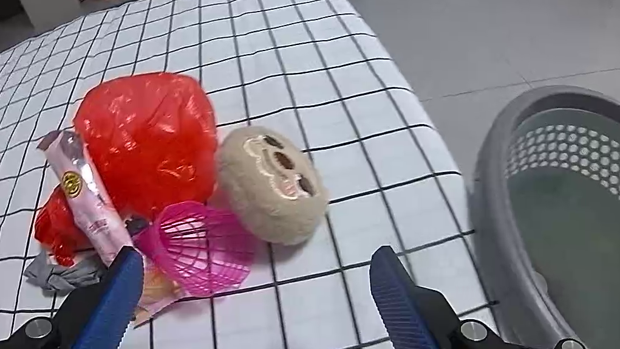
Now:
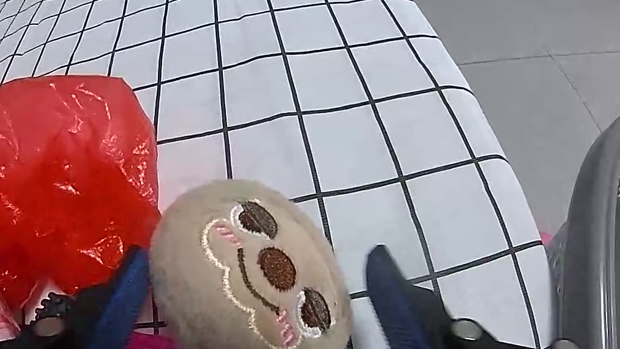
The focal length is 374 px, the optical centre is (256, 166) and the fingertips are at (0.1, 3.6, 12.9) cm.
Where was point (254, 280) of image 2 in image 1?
[272, 162]
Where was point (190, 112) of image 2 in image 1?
[226, 110]
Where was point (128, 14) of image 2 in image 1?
[171, 51]
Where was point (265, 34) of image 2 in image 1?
[272, 62]
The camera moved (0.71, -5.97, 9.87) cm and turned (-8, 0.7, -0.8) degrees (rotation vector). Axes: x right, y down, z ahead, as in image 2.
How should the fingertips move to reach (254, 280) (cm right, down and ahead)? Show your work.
Match in image 1: (272, 162)
Lens distortion: small
Corrected for the turn = (272, 162) rotated by (8, -0.7, 0.8) degrees = (268, 110)
Disparity in y = 110 - 280 = -170 px
Pixels from centre = 110 - 166 = -56 px
Depth = (focal length * move down - pixels from centre * move ahead) / disparity = (374 * (-5.97) - (-56) * 9.87) / (-170) = (-2232.78 - (-552.72)) / (-170) = -1680.06 / (-170) = 9.9 cm
Right of the camera = (x - centre x) * depth / focal length = (254 - 256) * 9.9 / 374 = -0.1 cm
Down from the camera = (y - centre y) * depth / focal length = (280 - 166) * 9.9 / 374 = 3.0 cm
Offset = (right, down, depth) - fingertips = (-0.1, 3.0, 9.9) - (0.1, 3.6, 12.9) = (-0.2, -0.6, -3.0) cm
Between the fingers? maybe
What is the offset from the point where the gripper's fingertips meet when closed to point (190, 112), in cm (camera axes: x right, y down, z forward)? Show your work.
Match in image 1: (226, 110)
Lens distortion: small
Corrected for the turn = (226, 110) rotated by (8, -0.7, 0.8) degrees = (222, 55)
Disparity in y = 55 - 112 = -57 px
Pixels from centre = 55 - 166 = -111 px
Depth = (focal length * move down - pixels from centre * move ahead) / disparity = (374 * (-5.97) - (-111) * 9.87) / (-57) = (-2232.78 - (-1095.57)) / (-57) = -1137.21 / (-57) = 20.0 cm
Right of the camera = (x - centre x) * depth / focal length = (190 - 256) * 20.0 / 374 = -3.5 cm
Down from the camera = (y - centre y) * depth / focal length = (112 - 166) * 20.0 / 374 = -2.9 cm
Offset = (right, down, depth) - fingertips = (-3.5, -2.9, 20.0) - (0.1, 3.6, 12.9) = (-3.6, -6.5, 7.1) cm
Between the fingers? no
